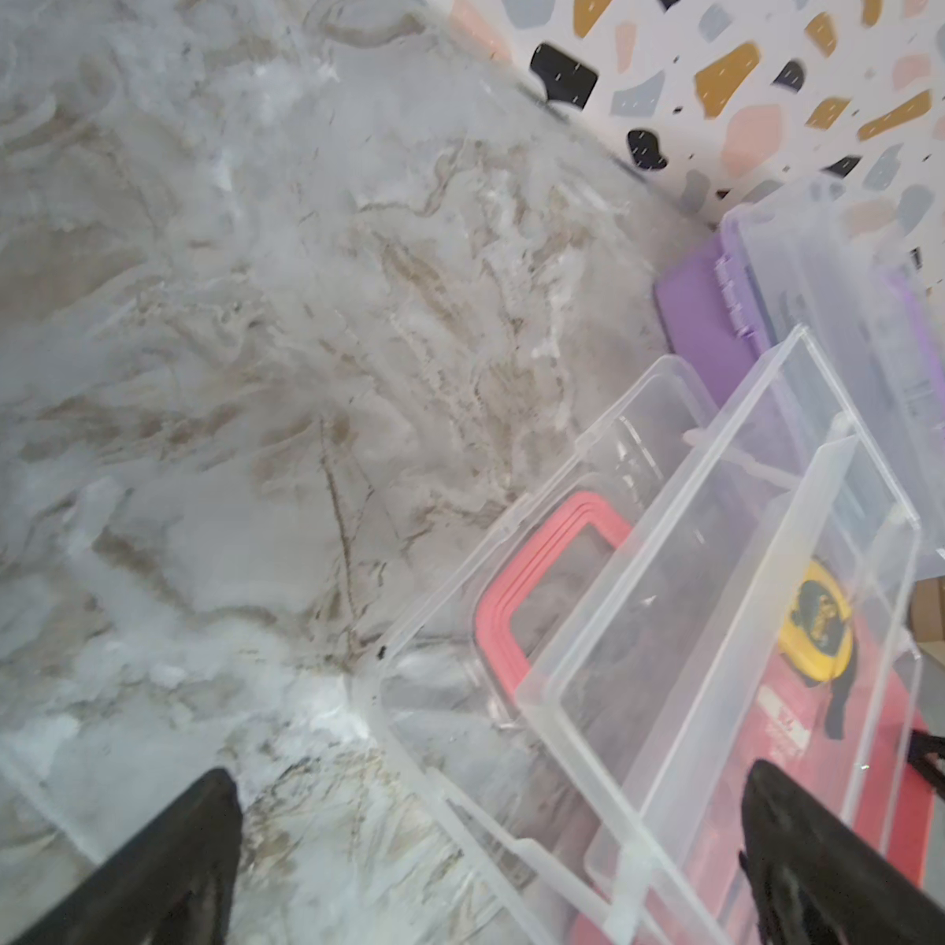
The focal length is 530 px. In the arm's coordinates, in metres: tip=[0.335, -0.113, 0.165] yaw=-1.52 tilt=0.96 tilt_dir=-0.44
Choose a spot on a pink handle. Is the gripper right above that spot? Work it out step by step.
Pink handle: at (587, 509)
Where the gripper would land: (283, 738)
Error right in the image ≈ 0.166 m
Error up in the image ≈ 0.116 m
Image right, in the arm's axes = (cos(yaw), sin(yaw)) = (cos(-1.52), sin(-1.52)) = (0.051, -0.999)
Image up, in the arm's axes = (-sin(yaw), cos(yaw)) = (0.999, 0.051)
Move = error right * image right + error up * image up = 0.166 * (0.051, -0.999) + 0.116 * (0.999, 0.051) = (0.124, -0.160) m
New position = tip + move = (0.335, -0.113) + (0.124, -0.160) = (0.459, -0.273) m
Length of the move = sqrt(0.124^2 + (-0.160)^2) = 0.202 m
Lined up (within 0.02 m)? 0.202 >= 0.02, so no
